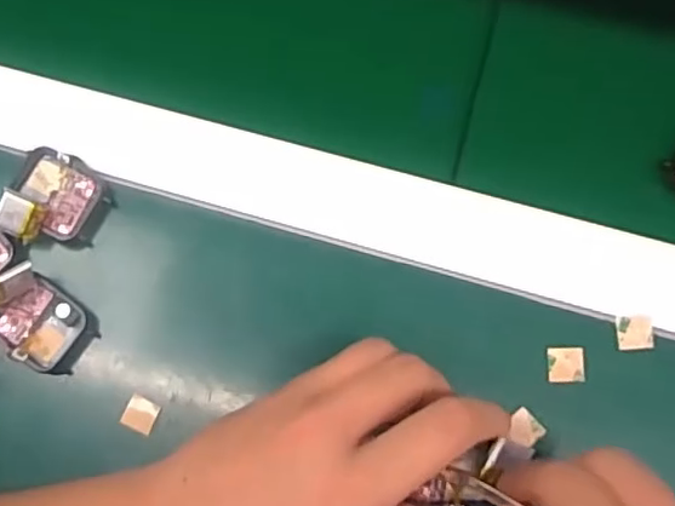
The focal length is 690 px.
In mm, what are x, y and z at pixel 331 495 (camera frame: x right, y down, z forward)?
(-2, 84, 237)

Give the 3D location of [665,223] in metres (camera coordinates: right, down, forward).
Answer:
(0.218, -0.017, 0.519)

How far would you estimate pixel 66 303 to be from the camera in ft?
1.02

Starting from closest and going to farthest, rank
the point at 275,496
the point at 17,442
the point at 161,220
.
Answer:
the point at 275,496
the point at 17,442
the point at 161,220

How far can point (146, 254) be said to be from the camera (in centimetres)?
48.4

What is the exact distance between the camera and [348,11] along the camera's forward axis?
0.53 m

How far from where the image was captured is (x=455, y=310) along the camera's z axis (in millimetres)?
567

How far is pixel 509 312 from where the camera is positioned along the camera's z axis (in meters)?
0.56

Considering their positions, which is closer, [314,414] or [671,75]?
[314,414]

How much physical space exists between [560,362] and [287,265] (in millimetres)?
257

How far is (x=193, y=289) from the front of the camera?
0.51 meters

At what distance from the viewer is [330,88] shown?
54.2 centimetres

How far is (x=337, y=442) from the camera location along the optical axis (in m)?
0.25

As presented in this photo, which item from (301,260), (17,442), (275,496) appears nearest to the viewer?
(275,496)

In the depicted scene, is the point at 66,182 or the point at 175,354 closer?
the point at 66,182

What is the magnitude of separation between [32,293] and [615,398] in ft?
1.35

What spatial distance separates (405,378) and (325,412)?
0.116 ft

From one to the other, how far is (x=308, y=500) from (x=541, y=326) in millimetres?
353

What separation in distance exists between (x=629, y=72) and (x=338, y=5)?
19.9 cm

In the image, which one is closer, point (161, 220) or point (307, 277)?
point (161, 220)

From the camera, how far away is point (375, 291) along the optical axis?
56.6cm

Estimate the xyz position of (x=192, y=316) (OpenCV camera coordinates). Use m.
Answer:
(-0.110, 0.048, 0.513)

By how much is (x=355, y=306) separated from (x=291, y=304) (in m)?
0.05
